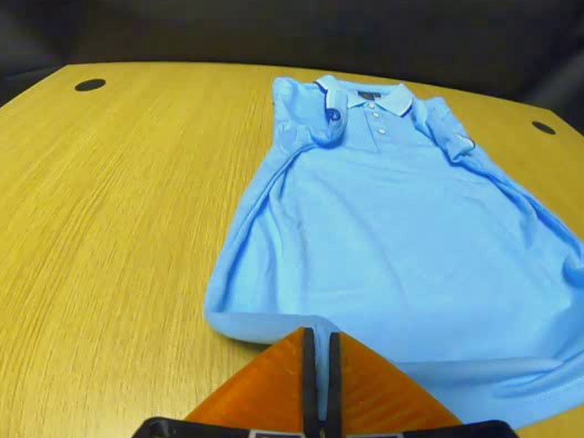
<question>Camera-to-light blue polo shirt seen at (395, 244) range (cm)?</question>
<answer>27.4 centimeters</answer>
<question>How far away from the viewer does the round-edged wooden table seen at (60, 234) sit (cm)?</question>
<answer>24.9 centimeters</answer>
<question>Measure the straight-line distance from the round-edged wooden table seen at (60, 234) to the light blue polo shirt seen at (395, 244). Answer in cm.</question>
<answer>27.5 centimeters</answer>
